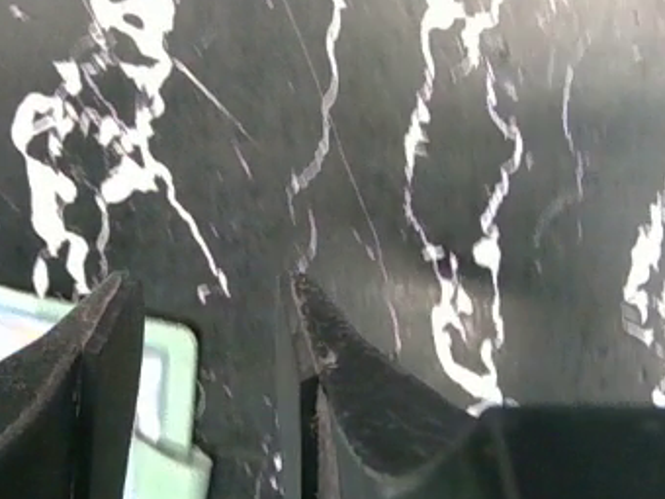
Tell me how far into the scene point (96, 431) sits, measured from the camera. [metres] It's 0.108 metres away.
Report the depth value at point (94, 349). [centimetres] Somewhere near 10.6 centimetres.
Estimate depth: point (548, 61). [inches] Roughly 9.0 inches.
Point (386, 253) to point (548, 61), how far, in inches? Close to 2.7 inches.
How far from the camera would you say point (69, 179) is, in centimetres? It's roughly 27.0 centimetres from the lens.
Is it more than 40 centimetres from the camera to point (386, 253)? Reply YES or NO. NO
